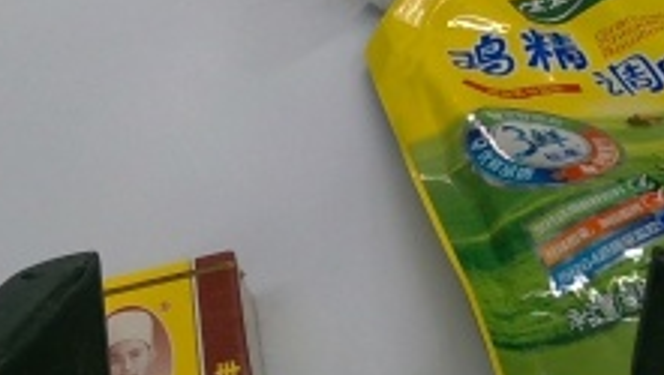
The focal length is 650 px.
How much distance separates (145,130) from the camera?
0.24m

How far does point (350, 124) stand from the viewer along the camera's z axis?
22.6 centimetres

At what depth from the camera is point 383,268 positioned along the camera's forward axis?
0.19 m

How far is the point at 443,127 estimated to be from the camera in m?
0.19

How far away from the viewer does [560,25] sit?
23.5cm

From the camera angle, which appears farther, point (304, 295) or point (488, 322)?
point (304, 295)

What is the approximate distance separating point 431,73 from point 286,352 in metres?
0.10

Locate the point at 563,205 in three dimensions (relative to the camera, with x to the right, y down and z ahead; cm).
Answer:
(5.5, 0.5, 15.8)

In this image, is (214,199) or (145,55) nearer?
(214,199)

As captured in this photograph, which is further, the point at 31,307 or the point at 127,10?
the point at 127,10

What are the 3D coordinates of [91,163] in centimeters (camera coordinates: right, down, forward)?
(-8.5, -0.8, 22.8)

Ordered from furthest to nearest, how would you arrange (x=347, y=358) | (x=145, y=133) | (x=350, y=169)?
(x=145, y=133) → (x=350, y=169) → (x=347, y=358)

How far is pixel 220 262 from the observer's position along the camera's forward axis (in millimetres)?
165

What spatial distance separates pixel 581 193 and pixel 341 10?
0.14 metres

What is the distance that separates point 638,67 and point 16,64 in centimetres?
23.7

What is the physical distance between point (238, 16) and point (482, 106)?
124 millimetres

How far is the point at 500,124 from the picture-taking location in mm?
186

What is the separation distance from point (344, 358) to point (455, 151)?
0.213ft

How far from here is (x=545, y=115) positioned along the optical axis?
7.69 inches

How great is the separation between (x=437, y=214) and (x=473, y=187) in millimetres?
12

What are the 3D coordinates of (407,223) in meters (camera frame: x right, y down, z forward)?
(0.022, 0.011, 0.195)

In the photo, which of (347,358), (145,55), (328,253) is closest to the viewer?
(347,358)

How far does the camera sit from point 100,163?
228mm
